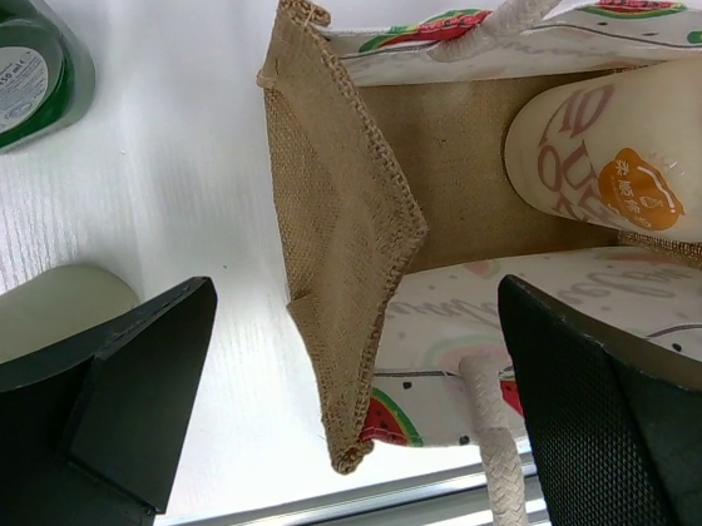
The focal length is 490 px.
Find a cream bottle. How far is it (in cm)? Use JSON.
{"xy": [636, 150], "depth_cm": 19.5}
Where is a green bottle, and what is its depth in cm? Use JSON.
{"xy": [18, 72], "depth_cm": 17.4}
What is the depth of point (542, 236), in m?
0.303
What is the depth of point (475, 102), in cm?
28.6
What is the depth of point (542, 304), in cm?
11.5
